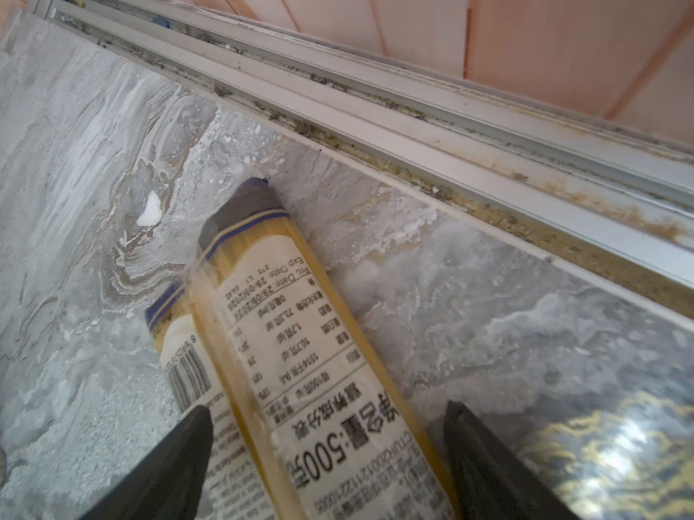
Prompt: From the camera's point of view, how much farther is the edge rail at <470, 148> than the surface at <468, 233>? Tell me briefly.
Response: Approximately 46 mm.

Prompt: distance camera the surface at <435, 192>
Tell me briefly.
Response: 134 mm, roughly.

Prompt: Measure how much further back the surface at <109, 137> is relative to the surface at <540, 222>. Tell me briefly.
Response: 81 mm, approximately.

Prompt: Relative to the camera, is the surface at <310, 135> farther off than the surface at <270, 251>? Yes or no?
Response: yes

Prompt: Camera distance of the surface at <412, 174>? Tell me briefly.
Response: 141 mm or so.

Prompt: Taking depth into account, what's the distance between the surface at <468, 233> and the edge rail at <470, 148>? Tell me briefly.
Response: Straight line: 67 mm.

